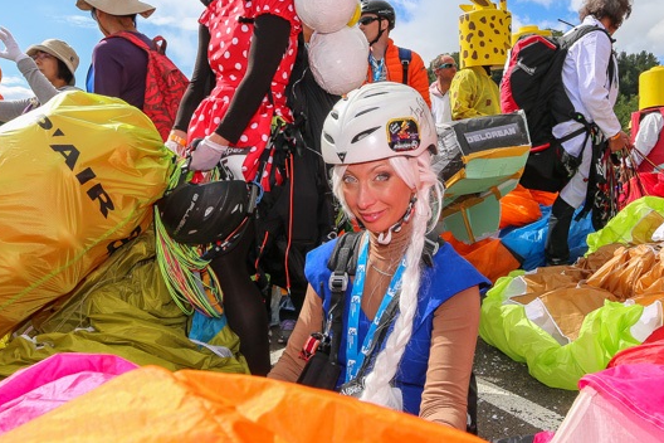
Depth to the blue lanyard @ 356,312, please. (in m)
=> 1.83
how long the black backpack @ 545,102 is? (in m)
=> 0.80
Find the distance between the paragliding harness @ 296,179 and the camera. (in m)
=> 2.41
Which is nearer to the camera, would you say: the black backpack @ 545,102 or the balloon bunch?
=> balloon bunch
